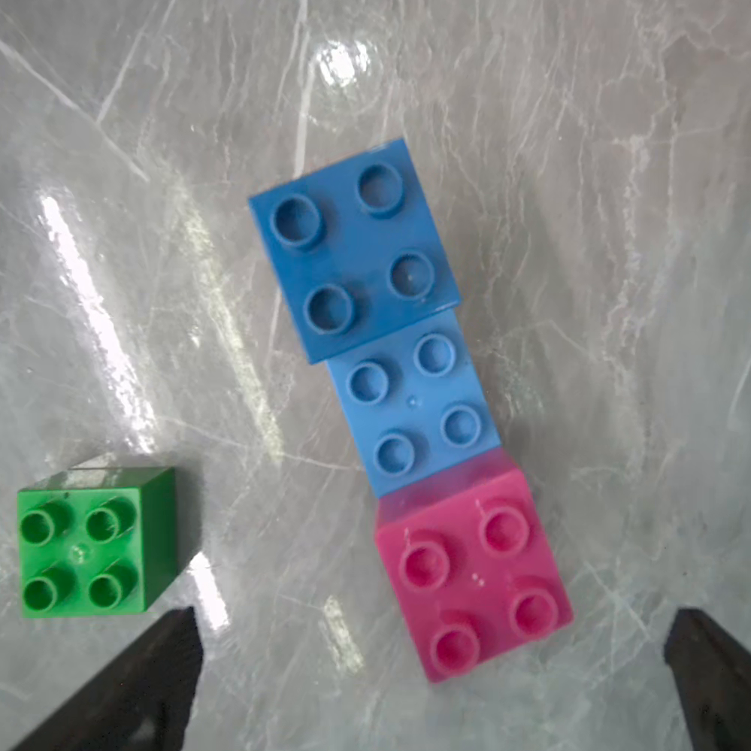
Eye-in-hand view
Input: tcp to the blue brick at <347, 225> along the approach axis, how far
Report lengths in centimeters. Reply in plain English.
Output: Depth-wise, along the approach, the blue brick at <347, 225> lies in front of the fingers by 3.3 cm.
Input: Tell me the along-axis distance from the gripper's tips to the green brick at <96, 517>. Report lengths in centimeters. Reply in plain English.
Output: Looking down the gripper's axis, the fingertips are behind the green brick at <96, 517> by 3.6 cm.
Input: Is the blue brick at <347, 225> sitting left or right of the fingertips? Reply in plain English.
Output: With respect to the fingers, the blue brick at <347, 225> is located on the left.
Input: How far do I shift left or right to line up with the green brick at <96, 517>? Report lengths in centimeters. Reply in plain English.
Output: The lateral move that lines the hand up with the green brick at <96, 517> is 8.9 cm left.
